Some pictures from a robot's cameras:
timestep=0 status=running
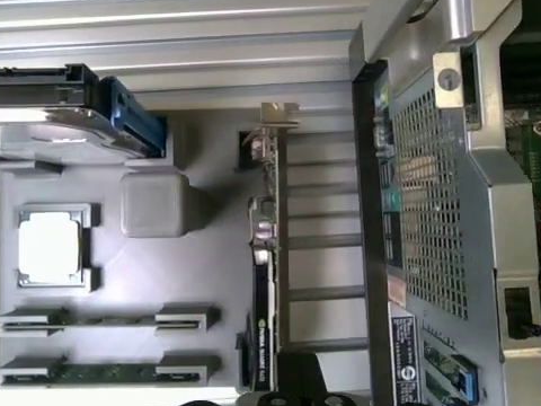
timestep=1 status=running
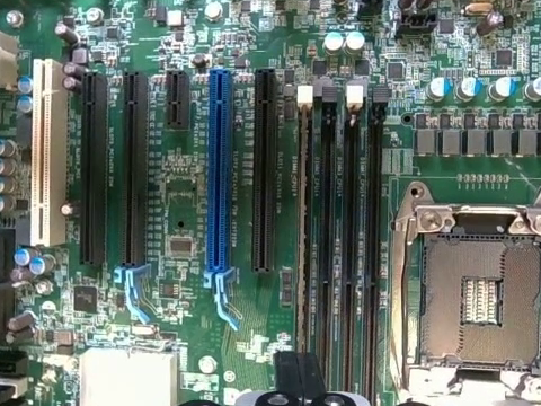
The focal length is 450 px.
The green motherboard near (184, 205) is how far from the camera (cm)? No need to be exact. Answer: 21
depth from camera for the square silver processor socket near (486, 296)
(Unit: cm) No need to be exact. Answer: 20
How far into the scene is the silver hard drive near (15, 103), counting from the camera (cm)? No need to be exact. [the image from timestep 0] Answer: 18
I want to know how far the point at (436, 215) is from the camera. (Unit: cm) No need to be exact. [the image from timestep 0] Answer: 23
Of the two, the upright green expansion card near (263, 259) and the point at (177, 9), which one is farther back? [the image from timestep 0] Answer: point at (177, 9)
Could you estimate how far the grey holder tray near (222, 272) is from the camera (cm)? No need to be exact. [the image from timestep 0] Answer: 33
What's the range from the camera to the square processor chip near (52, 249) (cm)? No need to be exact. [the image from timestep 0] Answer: 31
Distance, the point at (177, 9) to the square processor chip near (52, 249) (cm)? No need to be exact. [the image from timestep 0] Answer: 21
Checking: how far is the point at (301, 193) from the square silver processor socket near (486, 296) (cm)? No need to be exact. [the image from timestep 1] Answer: 10
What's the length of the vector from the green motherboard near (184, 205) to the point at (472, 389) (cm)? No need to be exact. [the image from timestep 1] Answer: 15
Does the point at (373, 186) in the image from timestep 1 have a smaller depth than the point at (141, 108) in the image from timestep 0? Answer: Yes
